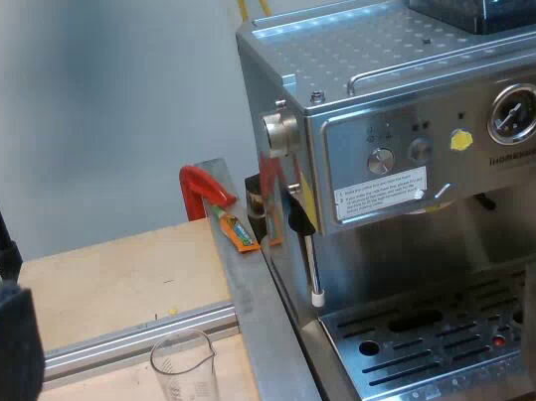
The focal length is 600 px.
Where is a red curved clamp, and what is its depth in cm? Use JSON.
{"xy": [197, 182], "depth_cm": 87.8}
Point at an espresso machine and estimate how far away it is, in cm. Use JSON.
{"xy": [414, 109], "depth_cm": 40.4}
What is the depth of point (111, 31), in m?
1.26
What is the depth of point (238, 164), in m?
1.46
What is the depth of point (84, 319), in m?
0.75
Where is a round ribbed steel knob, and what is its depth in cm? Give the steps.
Pixel: (381, 159)
Edges: (368, 161), (394, 161)
Size in the image = 394 - 368 = 26 px
Actual size: about 1.9 cm
Depth = focal length * actual size / size in the image = 600 * 1.9 / 26 = 43.8 cm
